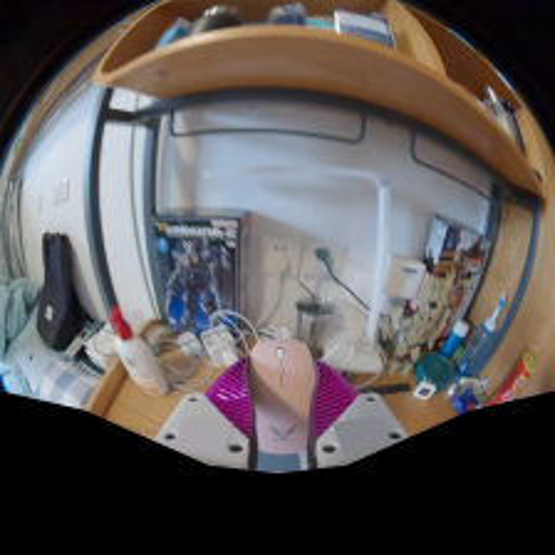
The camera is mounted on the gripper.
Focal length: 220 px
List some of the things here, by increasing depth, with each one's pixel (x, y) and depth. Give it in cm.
white bottle: [137, 358], 28.7 cm
model kit box: [199, 266], 41.9 cm
green round container: [434, 367], 42.5 cm
blue bottle: [452, 340], 42.8 cm
white power strip: [216, 343], 43.4 cm

